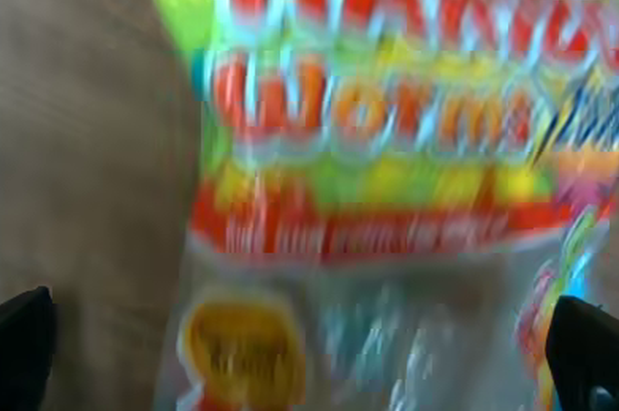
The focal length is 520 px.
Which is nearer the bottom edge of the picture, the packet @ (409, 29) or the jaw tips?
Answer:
the jaw tips
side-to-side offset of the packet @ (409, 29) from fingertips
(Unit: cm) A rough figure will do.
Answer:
2 cm right
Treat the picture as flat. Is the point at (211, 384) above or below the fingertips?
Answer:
below
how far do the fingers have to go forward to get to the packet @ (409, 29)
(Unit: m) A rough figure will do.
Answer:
~0.02 m
